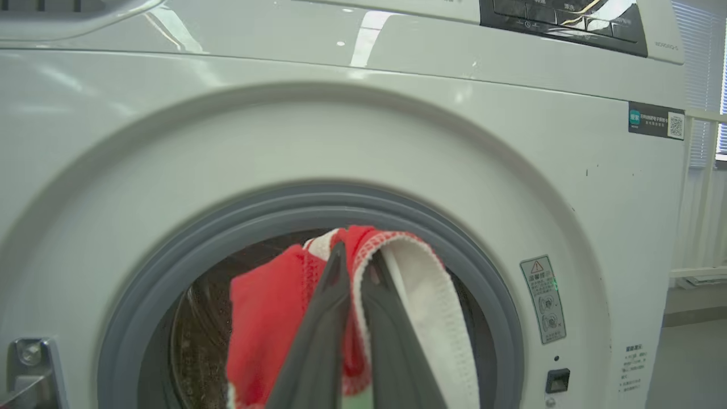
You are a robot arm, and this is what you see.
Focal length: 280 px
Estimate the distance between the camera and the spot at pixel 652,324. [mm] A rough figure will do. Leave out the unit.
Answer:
221
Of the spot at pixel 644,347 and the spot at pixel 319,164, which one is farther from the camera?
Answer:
spot at pixel 644,347
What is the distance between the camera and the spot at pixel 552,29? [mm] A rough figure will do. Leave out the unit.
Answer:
199
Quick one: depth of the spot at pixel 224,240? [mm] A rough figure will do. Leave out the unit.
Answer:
174
